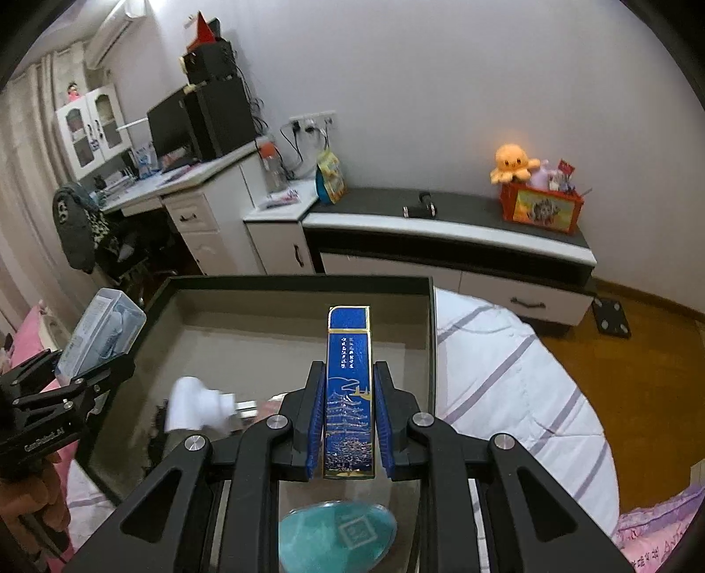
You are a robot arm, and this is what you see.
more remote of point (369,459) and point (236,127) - point (236,127)
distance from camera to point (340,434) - 90 millimeters
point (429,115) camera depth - 887 millimeters
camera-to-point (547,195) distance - 737 millimeters
